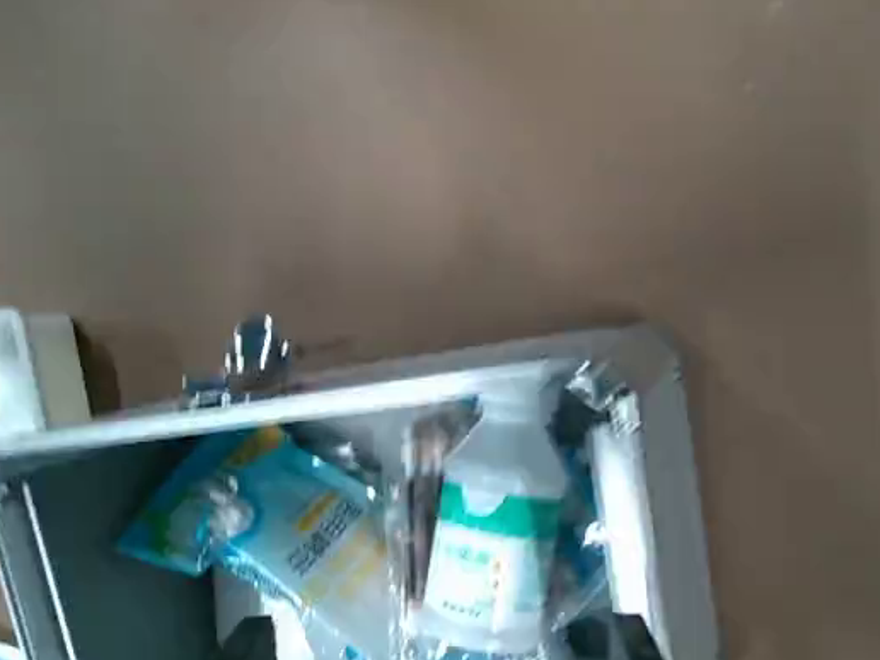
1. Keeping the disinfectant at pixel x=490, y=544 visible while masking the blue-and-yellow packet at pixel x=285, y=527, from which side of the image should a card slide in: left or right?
left
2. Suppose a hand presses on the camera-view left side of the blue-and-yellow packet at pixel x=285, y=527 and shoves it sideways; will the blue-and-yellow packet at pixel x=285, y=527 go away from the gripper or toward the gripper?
toward the gripper
